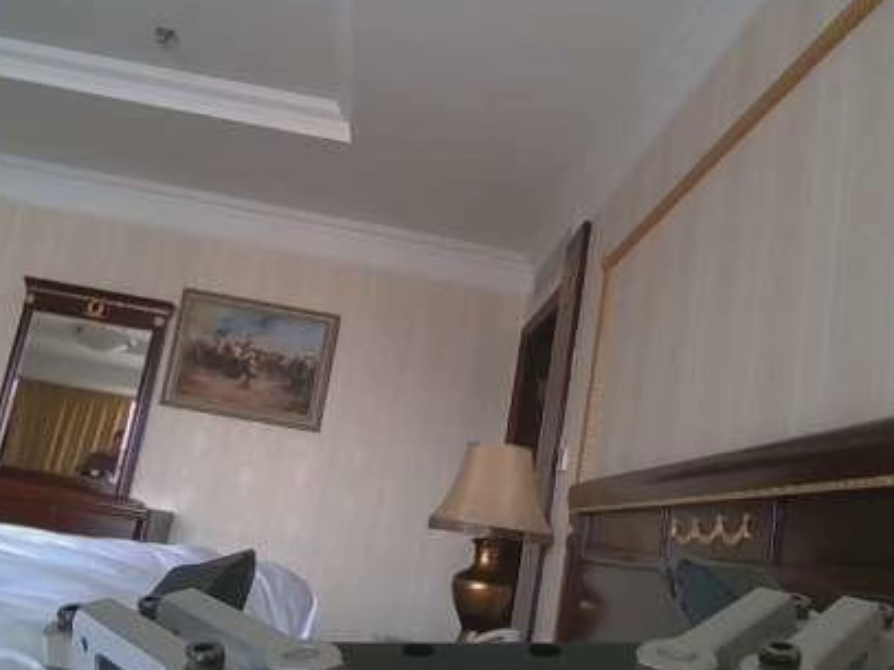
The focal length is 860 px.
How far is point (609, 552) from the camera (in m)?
2.116
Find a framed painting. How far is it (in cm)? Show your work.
Position in the image: (249, 359)
Edge pixels: (174, 345), (327, 373)
Apparent size = sqrt((327 - 174)**2 + (373 - 345)**2) = 156 px
Real size ~ 75.3 cm
Distance = focal length * real size / apparent size = 860 * 75.3 / 156 = 415.1 cm
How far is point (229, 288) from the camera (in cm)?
424.3
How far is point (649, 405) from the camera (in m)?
2.168
